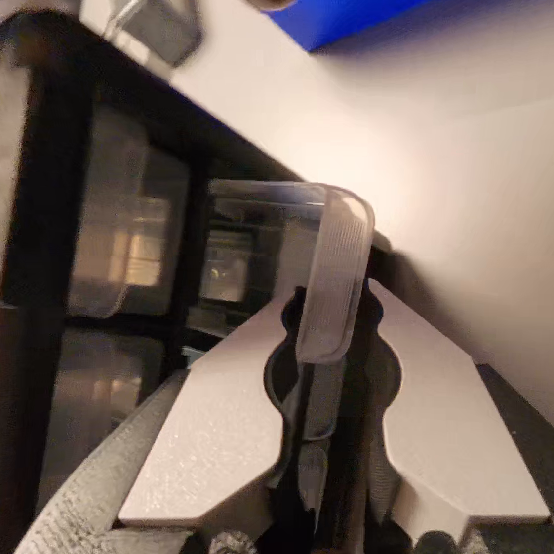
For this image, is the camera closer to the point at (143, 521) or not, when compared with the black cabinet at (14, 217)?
yes
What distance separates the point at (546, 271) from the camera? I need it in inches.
8.2 in
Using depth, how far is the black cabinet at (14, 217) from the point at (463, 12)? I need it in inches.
11.5 in
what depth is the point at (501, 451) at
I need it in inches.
2.6 in
